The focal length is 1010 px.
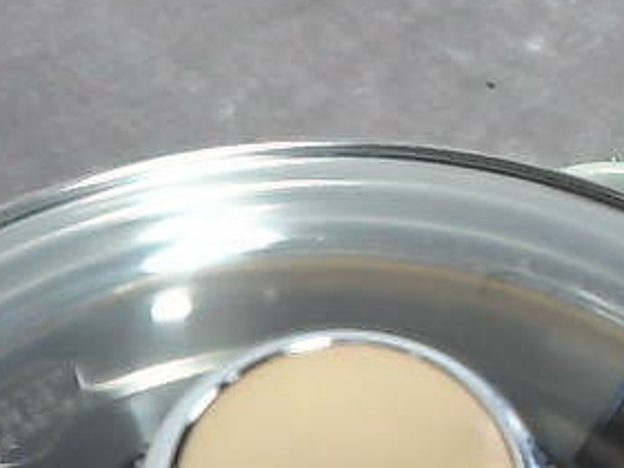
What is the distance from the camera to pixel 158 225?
191mm

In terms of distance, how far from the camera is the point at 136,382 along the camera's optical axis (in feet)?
0.598

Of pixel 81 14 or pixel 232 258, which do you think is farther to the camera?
pixel 81 14

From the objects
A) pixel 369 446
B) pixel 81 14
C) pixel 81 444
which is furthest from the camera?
pixel 81 14

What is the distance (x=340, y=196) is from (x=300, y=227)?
10 mm

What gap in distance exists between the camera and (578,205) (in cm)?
18.9

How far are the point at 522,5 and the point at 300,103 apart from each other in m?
0.135

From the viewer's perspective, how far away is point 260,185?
196mm

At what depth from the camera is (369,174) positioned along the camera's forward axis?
19.7cm

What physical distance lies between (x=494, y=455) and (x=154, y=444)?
0.112 feet

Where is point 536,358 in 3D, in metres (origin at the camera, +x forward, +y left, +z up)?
(0.179, -0.040, -0.022)

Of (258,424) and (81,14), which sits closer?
(258,424)

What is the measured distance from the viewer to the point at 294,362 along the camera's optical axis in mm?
106

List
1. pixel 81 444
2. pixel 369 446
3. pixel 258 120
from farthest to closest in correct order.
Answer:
1. pixel 258 120
2. pixel 81 444
3. pixel 369 446

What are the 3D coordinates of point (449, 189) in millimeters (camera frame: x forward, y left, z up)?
(194, -27, 9)

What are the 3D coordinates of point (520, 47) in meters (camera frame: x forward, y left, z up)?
(0.487, -0.101, 0.090)

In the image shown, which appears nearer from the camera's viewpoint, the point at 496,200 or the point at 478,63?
the point at 496,200

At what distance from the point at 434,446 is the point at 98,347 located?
99 mm

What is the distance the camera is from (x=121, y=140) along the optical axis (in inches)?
17.39

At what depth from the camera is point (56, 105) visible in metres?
0.459

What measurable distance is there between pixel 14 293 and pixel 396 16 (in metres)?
0.357

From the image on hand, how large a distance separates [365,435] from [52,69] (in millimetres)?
410

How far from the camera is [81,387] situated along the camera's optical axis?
0.181 metres
